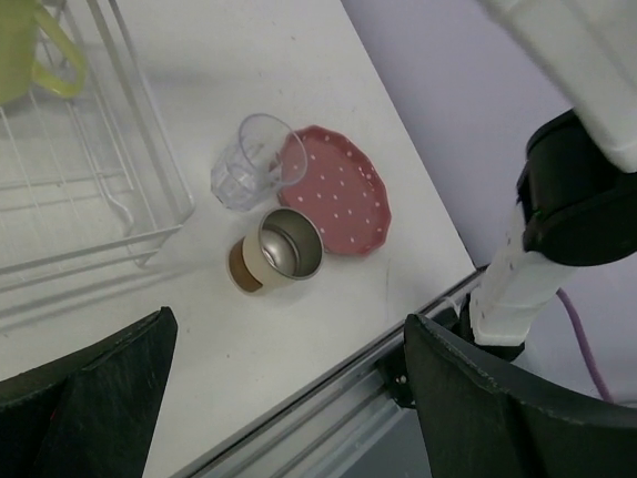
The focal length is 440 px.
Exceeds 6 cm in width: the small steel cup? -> Yes.
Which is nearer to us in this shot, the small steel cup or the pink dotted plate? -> The small steel cup, by the look of it.
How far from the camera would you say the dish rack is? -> I'd estimate 40.3 cm.
